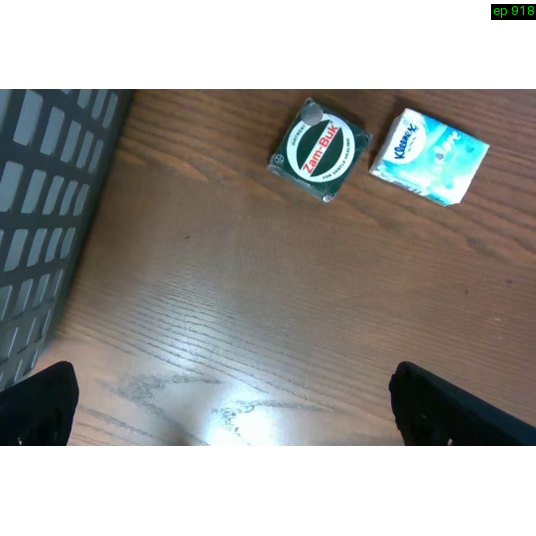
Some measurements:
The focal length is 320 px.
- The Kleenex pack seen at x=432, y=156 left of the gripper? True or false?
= False
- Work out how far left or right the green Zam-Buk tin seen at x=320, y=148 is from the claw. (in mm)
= right by 73
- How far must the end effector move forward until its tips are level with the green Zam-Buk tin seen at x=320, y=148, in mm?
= 209
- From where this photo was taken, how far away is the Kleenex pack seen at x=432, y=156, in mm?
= 257
